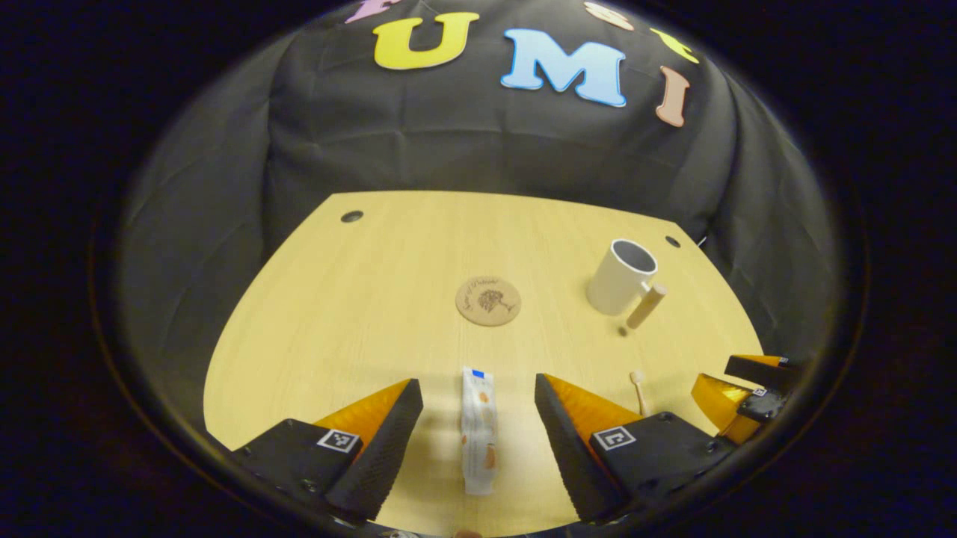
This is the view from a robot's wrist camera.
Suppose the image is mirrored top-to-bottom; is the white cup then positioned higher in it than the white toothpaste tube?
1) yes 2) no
2
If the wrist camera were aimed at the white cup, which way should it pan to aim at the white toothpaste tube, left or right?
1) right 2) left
2
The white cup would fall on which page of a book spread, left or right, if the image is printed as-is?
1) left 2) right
2
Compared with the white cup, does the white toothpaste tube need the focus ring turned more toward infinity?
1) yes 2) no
2
